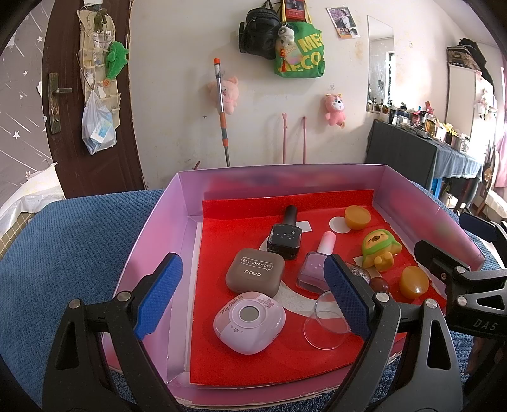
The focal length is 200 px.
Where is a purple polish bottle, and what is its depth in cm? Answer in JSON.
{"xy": [312, 271], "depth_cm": 16.0}
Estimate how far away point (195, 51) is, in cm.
91.8
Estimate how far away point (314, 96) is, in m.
1.146
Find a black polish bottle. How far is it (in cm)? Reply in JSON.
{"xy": [285, 239], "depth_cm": 19.5}
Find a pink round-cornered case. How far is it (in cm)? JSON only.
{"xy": [249, 322], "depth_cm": 11.5}
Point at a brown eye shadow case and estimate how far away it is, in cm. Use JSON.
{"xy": [255, 274], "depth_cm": 16.1}
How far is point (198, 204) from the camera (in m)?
0.250
